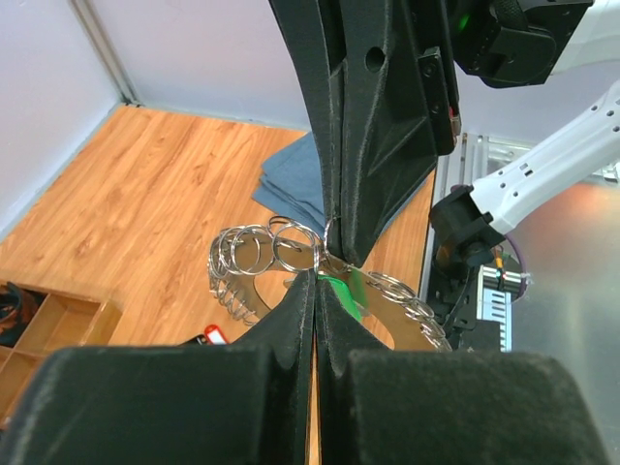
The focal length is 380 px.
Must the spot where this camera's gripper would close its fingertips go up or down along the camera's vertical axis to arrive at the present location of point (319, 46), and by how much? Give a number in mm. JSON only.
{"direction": "up", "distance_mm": 97}

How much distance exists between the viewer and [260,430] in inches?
1.39

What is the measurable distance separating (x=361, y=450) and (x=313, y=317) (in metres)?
0.072

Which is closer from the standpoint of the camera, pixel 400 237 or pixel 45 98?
pixel 400 237

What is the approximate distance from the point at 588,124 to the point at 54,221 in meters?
0.810

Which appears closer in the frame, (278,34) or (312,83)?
(312,83)

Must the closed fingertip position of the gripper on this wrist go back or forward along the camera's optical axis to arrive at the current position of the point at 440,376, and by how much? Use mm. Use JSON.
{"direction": "back", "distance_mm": 116}

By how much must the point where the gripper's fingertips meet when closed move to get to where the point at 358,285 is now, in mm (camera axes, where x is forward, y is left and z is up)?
(6, -18, -2)

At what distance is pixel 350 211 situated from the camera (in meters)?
0.151

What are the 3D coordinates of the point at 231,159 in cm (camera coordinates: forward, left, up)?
(74.1, 16.6, 15.0)

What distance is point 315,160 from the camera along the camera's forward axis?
2.284 feet

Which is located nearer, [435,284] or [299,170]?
[435,284]

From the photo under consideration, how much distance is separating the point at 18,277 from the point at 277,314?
27.47 inches

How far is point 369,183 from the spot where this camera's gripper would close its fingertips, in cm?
4.7

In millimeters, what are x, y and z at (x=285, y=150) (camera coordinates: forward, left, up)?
(710, 58, 160)

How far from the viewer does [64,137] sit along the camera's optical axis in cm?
76.3

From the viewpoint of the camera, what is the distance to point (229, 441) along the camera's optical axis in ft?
0.099

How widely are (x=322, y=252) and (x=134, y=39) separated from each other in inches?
32.68

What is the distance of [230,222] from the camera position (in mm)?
652

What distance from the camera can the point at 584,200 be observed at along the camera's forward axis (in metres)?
0.647

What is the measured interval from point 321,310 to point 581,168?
0.418m

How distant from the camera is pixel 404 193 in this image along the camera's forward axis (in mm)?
179

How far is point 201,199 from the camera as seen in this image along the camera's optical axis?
2.250 feet

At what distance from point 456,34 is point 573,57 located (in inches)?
3.60

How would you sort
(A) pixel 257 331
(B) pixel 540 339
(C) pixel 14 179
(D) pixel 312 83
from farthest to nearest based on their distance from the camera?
(C) pixel 14 179, (B) pixel 540 339, (D) pixel 312 83, (A) pixel 257 331

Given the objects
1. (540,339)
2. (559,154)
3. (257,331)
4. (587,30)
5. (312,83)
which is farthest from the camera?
(540,339)

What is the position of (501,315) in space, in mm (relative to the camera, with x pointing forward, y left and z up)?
(537, -265, -113)
